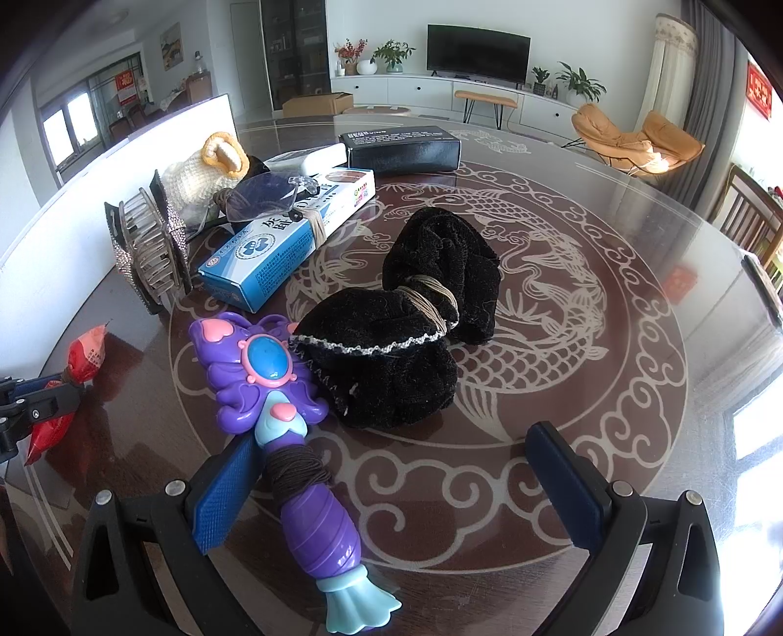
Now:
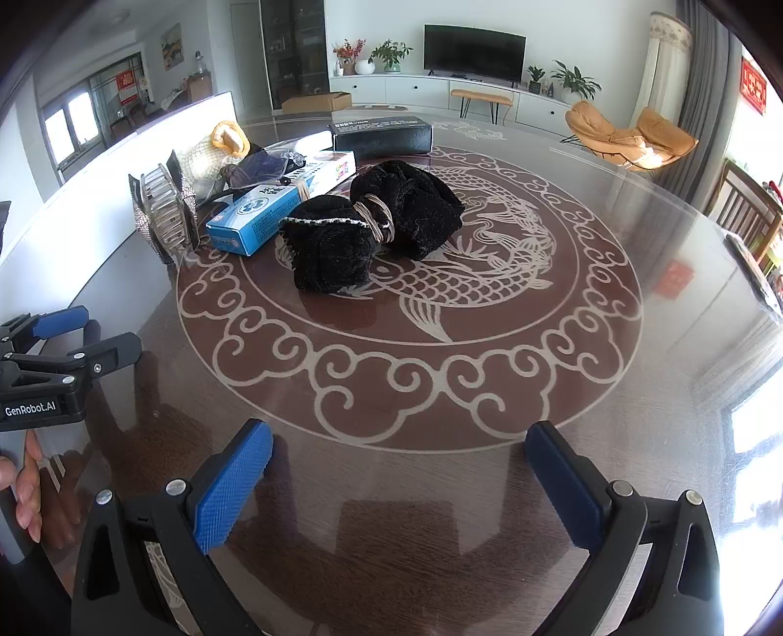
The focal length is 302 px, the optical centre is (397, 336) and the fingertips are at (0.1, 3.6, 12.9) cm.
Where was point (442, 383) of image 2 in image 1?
[502, 494]
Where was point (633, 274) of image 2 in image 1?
[677, 325]
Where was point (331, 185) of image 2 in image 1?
[348, 213]
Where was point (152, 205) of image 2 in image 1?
[136, 239]
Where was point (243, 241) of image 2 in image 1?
[246, 297]
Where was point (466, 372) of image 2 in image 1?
[527, 477]
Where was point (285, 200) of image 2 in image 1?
[295, 238]
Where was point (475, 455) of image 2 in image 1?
[534, 566]
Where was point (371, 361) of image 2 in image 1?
[422, 472]
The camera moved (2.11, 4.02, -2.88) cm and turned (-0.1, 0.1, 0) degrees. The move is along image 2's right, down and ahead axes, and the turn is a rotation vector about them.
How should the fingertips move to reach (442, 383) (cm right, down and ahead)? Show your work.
Match in image 1: (502, 494)
Lens distortion: too large to triangulate
Depth by eye ≈ 12.8 cm
Right of the camera = (x - centre x) · depth / focal length = (442 - 397) · 12.8 / 302 = 1.9 cm
Down from the camera = (y - centre y) · depth / focal length = (383 - 336) · 12.8 / 302 = 2.0 cm
From the fingertips = (right, down, depth) - fingertips = (1.9, 2.0, 12.8) - (0.1, 3.6, 12.9) = (1.8, -1.6, -0.1) cm
Would the fingertips close on that exact spot? maybe
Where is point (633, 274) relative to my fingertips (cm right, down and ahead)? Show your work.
Match in image 1: (677, 325)
Lens distortion: too large to triangulate
Depth by eye ≈ 17.7 cm
Right of the camera ≈ 18.4 cm
Down from the camera ≈ -4.8 cm
From the fingertips = (right, down, depth) - fingertips = (18.4, -4.8, 17.7) - (0.1, 3.6, 12.9) = (18.3, -8.4, 4.8) cm
Would the fingertips close on that exact spot? no
